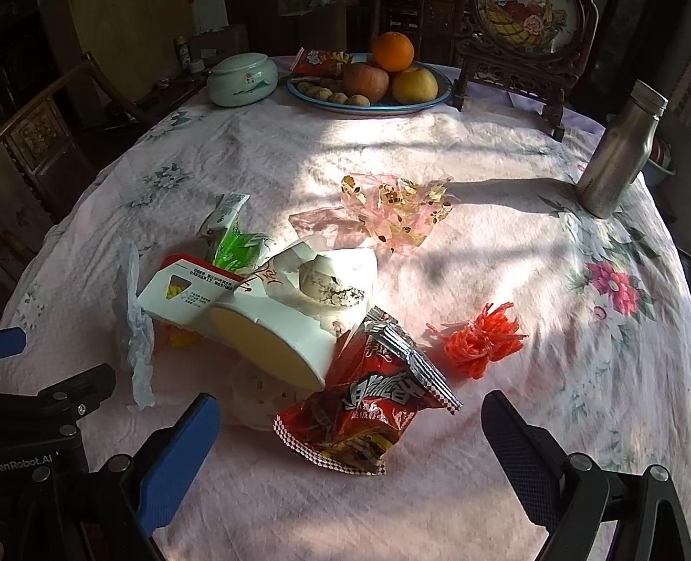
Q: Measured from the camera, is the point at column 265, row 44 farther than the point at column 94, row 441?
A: Yes
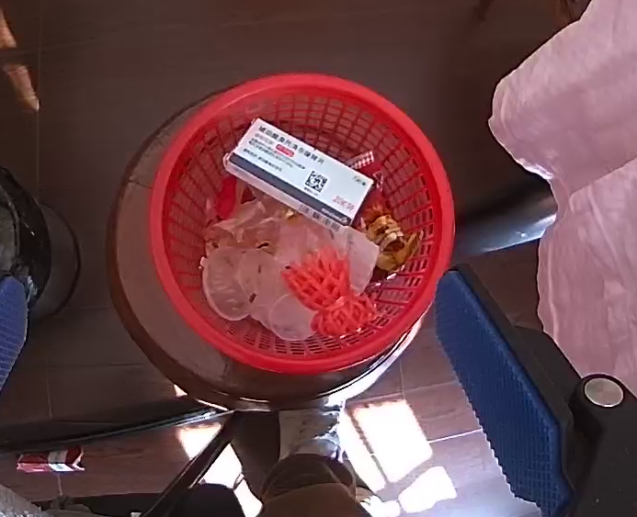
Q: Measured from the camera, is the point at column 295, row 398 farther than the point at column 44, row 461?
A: No
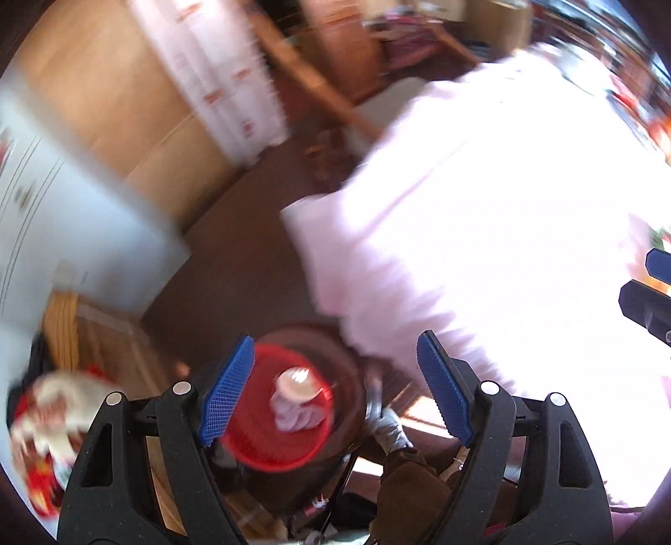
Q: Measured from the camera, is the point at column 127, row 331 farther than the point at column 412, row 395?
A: Yes
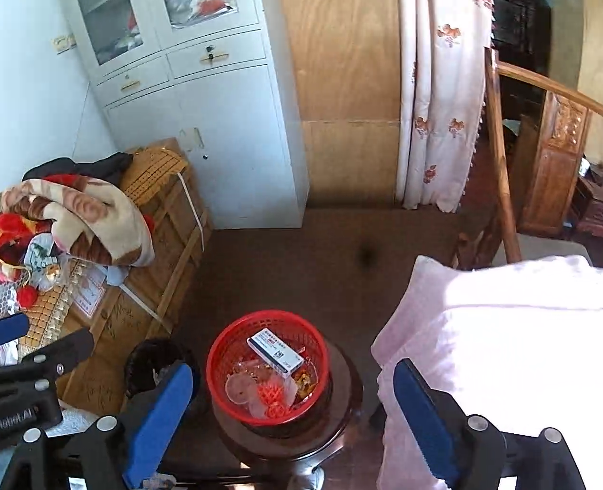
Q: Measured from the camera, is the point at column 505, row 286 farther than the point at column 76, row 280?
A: No
